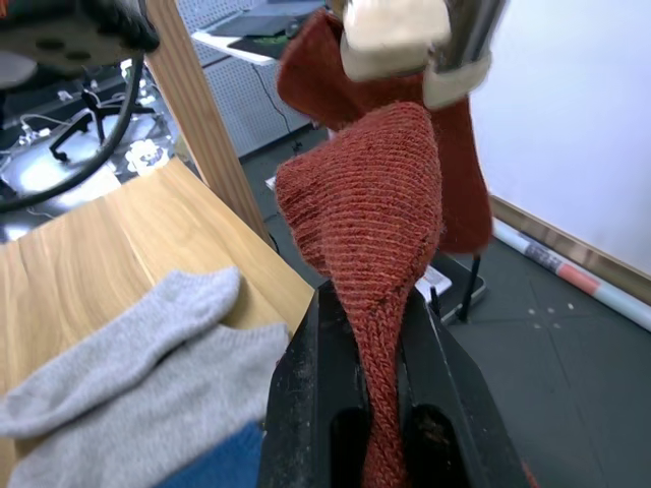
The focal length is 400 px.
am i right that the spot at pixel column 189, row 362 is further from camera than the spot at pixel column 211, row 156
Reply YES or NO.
NO
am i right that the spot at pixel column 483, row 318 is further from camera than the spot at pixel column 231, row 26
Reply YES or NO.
NO
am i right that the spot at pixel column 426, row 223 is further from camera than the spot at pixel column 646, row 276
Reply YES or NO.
NO
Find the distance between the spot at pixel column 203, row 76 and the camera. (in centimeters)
39.1 cm
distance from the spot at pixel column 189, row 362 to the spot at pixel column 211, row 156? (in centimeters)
23.9 cm
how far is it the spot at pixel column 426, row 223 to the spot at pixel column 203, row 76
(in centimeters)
38.0 cm
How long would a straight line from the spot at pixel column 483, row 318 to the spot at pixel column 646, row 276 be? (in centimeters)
35.3 cm
